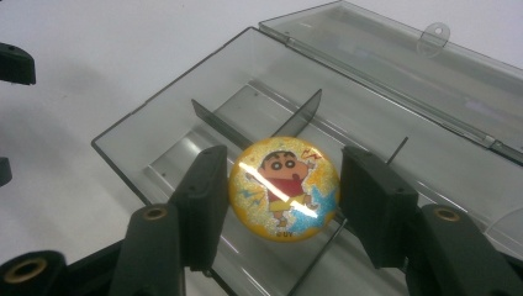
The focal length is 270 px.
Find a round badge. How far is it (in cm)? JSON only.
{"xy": [284, 180], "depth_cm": 8.8}
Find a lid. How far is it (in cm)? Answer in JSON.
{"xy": [453, 85], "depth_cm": 20.3}
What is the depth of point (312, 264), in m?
0.141
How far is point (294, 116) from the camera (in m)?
0.163
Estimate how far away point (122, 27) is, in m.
0.267
